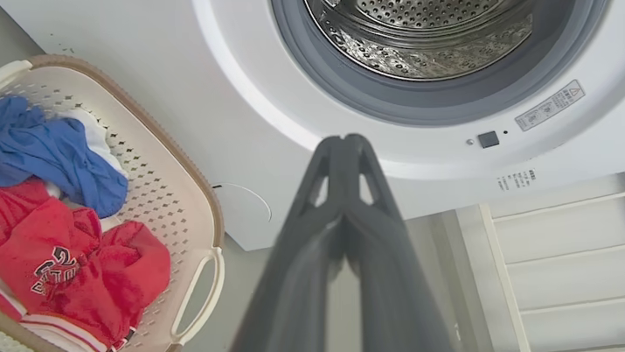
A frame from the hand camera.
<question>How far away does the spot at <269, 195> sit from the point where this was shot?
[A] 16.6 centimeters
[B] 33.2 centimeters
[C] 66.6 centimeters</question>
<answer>C</answer>
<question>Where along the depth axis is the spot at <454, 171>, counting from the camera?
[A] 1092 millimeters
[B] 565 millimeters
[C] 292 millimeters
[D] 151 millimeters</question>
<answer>B</answer>
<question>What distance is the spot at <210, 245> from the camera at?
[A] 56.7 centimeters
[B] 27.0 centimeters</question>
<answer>A</answer>
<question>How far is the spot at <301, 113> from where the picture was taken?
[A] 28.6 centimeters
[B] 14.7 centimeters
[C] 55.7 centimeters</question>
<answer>C</answer>
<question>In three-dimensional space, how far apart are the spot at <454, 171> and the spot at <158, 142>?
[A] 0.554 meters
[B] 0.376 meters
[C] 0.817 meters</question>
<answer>B</answer>
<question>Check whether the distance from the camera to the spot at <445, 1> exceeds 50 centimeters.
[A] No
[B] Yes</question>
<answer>B</answer>
